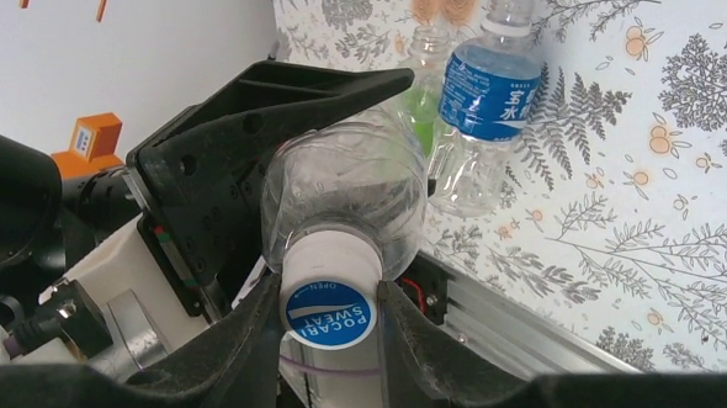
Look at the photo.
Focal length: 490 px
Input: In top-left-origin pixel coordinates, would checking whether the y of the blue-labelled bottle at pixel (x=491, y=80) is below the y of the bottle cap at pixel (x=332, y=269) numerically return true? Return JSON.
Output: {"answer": "yes"}
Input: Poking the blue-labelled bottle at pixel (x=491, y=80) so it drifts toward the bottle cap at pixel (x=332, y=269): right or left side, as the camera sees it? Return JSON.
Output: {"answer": "right"}
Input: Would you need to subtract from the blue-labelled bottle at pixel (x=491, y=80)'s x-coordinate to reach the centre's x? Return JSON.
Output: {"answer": "yes"}
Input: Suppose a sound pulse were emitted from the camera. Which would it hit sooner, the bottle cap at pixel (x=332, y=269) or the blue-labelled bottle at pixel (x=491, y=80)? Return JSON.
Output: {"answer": "the bottle cap"}
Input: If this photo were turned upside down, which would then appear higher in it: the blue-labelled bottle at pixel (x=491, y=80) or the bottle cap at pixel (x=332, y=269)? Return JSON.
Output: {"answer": "the bottle cap"}
